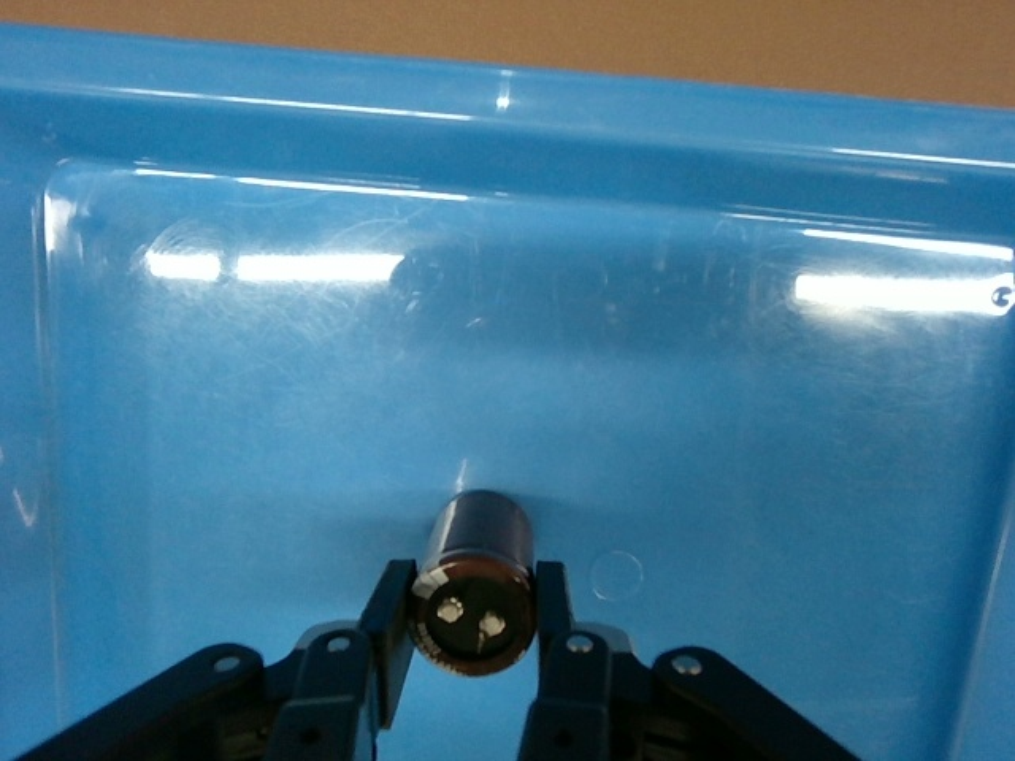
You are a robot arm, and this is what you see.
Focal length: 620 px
In the image, to move the capacitor to the blue tray @ <319, 294>, is the direction down or up? Answer: Up.
Is the capacitor less than 1.7 inches wide from edge to edge? Write 1 for yes and 0 for no. Answer: 1
Must the blue tray @ <319, 294> go left or right to be in the horizontal centre of the picture? Answer: Right.
